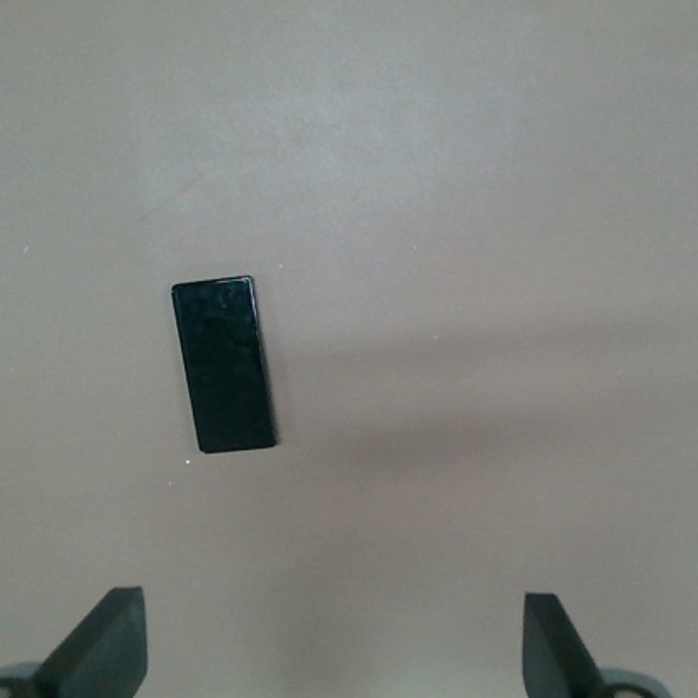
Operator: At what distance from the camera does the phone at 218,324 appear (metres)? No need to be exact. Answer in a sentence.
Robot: Relative to the camera, the phone at 218,324 sits at a depth of 0.57 m.
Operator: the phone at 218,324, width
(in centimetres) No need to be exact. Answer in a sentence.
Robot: The real width of the phone at 218,324 is roughly 7 cm.
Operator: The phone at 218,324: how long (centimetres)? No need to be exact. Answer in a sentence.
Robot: The span of the phone at 218,324 along its longest direction is 15 cm.
